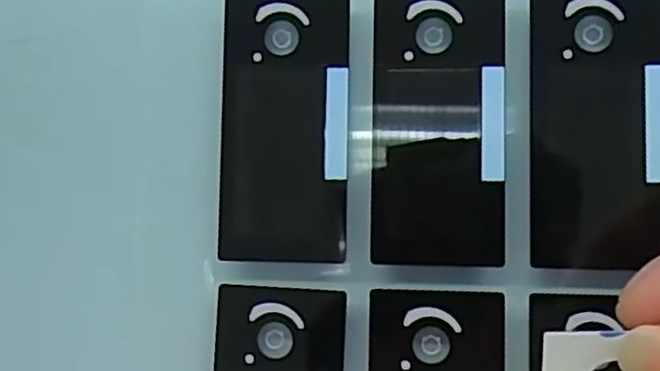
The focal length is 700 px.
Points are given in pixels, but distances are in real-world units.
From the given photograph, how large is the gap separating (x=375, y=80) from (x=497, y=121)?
1.07 inches

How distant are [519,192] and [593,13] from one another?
0.133 feet

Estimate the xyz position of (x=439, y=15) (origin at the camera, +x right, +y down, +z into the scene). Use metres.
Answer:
(0.023, -0.036, 0.151)

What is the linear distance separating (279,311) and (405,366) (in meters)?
0.03

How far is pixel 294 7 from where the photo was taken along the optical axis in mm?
154

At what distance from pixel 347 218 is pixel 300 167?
15 mm

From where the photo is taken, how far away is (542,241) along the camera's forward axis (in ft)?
0.47

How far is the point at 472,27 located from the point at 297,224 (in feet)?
0.18

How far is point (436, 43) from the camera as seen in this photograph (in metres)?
0.15

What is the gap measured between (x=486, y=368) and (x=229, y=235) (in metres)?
0.06

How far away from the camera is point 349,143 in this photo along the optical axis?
150 millimetres

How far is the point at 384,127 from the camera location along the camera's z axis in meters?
0.15

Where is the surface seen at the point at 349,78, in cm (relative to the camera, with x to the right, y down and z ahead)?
(0.4, -2.3, 15.1)

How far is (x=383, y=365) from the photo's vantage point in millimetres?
145

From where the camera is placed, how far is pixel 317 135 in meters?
0.15

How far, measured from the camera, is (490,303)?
0.14 meters

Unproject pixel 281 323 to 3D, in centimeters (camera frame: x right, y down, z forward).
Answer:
(-1.0, 2.9, 14.8)

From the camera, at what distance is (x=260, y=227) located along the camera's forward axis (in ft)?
0.49
